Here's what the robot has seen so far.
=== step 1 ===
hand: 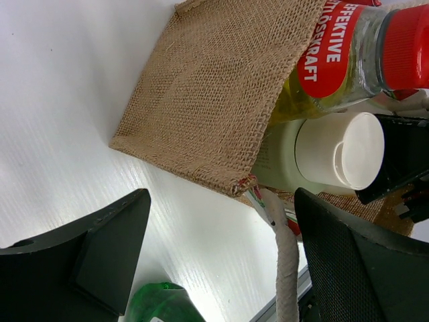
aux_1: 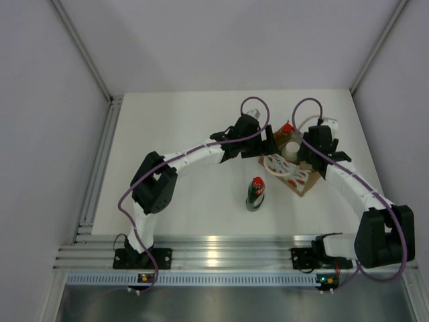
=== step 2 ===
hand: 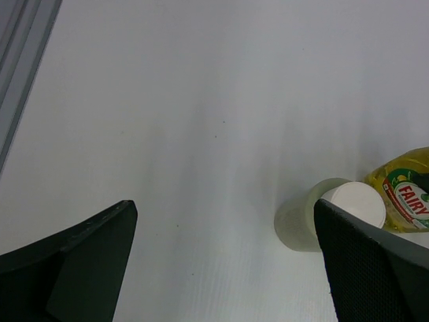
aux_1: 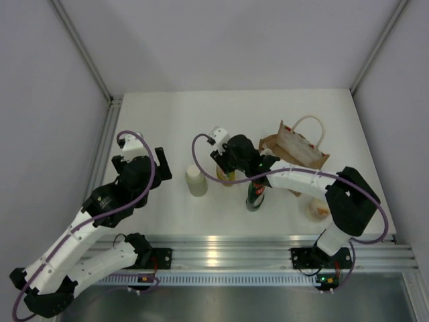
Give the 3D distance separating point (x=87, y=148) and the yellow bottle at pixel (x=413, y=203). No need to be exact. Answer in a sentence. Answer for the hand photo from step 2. The distance separating point (x=87, y=148) and the yellow bottle at pixel (x=413, y=203) is roughly 40 centimeters.
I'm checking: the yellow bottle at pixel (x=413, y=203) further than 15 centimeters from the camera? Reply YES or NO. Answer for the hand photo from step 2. YES
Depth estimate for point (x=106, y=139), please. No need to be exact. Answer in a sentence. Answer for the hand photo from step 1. Seen from the camera, point (x=106, y=139) lies at a depth of 21 centimeters.
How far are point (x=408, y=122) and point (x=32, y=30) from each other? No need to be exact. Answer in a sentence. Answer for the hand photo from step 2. Point (x=408, y=122) and point (x=32, y=30) sit about 57 centimeters from each other.
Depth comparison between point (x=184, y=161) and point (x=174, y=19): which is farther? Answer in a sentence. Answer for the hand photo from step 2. For point (x=184, y=161) versus point (x=174, y=19), the deeper object is point (x=174, y=19).
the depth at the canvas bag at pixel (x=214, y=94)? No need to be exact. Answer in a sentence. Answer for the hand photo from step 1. From the lens, the canvas bag at pixel (x=214, y=94) is about 14 centimeters away.
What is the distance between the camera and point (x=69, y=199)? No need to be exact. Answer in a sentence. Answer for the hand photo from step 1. Relative to the camera, point (x=69, y=199) sits at a depth of 20 centimeters.
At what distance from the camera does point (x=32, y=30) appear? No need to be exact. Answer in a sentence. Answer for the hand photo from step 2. The scene depth at point (x=32, y=30) is 46 centimeters.
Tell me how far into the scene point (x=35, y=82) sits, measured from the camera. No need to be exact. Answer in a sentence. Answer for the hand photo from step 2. From the lens, point (x=35, y=82) is about 43 centimeters away.
